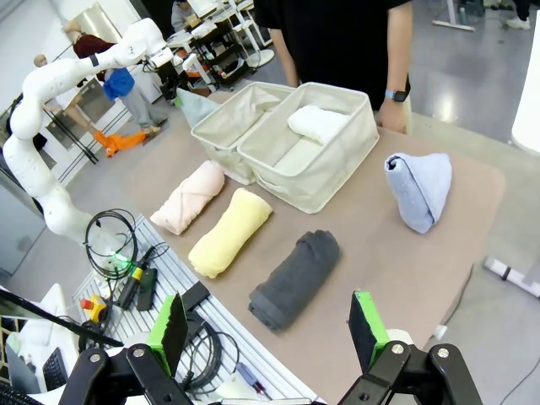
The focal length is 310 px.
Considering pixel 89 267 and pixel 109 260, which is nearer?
pixel 109 260

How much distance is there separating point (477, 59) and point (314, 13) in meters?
2.31

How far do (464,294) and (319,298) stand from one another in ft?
3.42

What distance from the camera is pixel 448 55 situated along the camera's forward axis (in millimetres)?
2207

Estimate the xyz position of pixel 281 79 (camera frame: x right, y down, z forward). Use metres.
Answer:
(0.108, -1.310, 2.925)

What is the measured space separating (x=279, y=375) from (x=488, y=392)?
1.03 metres

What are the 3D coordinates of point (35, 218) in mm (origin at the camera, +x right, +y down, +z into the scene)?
(-3243, 126, 3337)

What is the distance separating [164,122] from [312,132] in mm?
3170

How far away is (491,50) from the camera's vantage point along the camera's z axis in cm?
203.4

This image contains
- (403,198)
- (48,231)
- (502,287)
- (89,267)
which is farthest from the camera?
(48,231)

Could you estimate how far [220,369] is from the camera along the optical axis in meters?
0.70

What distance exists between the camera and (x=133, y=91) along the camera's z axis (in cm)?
302.5

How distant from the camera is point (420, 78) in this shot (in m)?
2.17

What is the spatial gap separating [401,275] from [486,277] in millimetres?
1039

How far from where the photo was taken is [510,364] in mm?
910

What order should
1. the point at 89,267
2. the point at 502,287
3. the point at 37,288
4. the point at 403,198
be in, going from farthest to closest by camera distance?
the point at 37,288 → the point at 89,267 → the point at 502,287 → the point at 403,198

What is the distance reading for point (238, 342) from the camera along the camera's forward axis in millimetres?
729

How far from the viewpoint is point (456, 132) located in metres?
1.72

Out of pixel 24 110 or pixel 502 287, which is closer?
pixel 24 110

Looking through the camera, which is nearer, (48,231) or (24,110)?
(24,110)

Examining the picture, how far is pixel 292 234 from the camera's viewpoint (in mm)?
679

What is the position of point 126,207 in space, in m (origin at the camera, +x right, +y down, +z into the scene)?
(-1.343, -0.009, 2.653)

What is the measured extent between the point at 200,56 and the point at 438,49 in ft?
7.99
